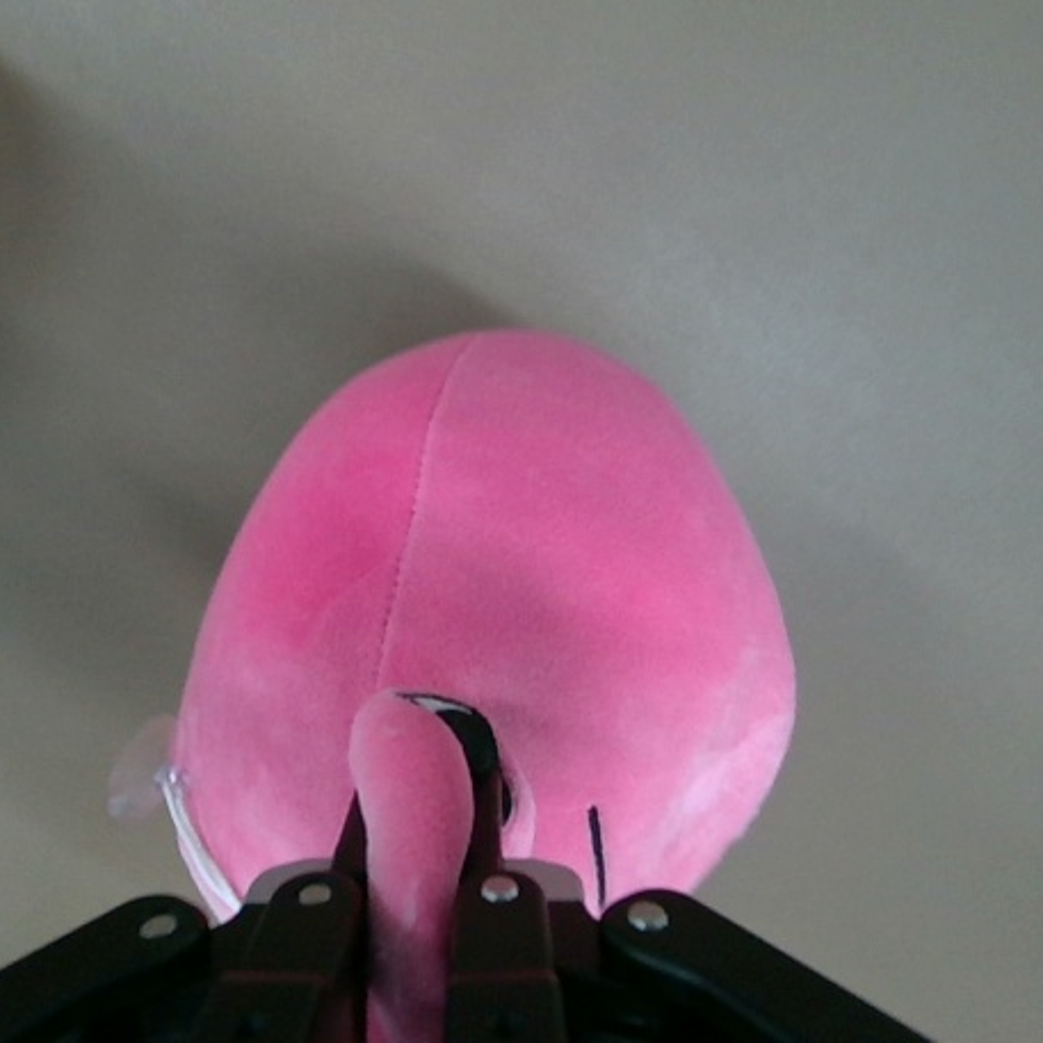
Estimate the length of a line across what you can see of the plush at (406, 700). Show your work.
Physical size ≈ 15.1 cm
Edge pixels: (183, 832), (738, 507)
Size in the image = √((738 − 183)² + (832 − 507)²) = 643 px
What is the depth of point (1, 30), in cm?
39.6
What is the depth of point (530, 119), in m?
0.374
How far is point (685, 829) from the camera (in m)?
0.206
